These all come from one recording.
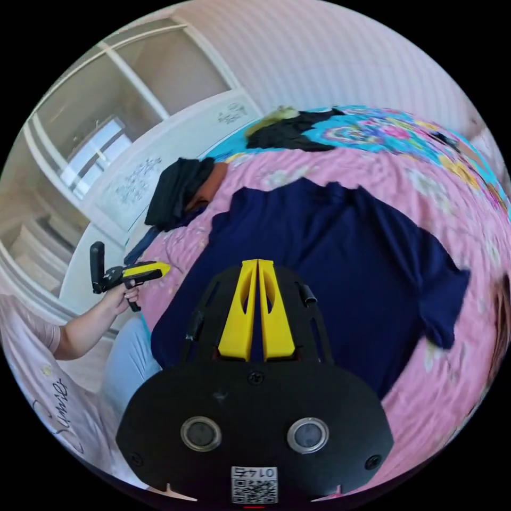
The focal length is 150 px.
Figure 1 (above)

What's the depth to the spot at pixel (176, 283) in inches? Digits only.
14.8
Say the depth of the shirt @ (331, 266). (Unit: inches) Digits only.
8.2
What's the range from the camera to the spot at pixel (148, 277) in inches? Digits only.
10.9
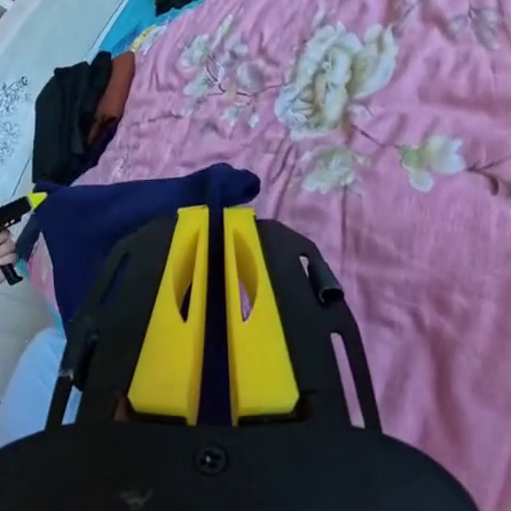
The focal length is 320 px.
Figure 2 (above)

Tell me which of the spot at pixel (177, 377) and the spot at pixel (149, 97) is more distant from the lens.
spot at pixel (149, 97)
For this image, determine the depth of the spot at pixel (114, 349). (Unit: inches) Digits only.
2.7
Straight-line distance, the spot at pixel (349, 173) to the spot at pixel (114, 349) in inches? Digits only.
10.4
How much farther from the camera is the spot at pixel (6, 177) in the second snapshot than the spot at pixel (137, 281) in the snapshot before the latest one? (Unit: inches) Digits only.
30.0
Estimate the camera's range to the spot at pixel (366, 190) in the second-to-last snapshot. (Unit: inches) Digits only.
10.4
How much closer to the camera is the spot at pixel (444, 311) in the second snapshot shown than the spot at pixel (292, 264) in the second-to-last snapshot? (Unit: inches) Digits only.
1.5
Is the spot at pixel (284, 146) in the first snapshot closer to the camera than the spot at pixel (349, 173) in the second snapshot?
No.
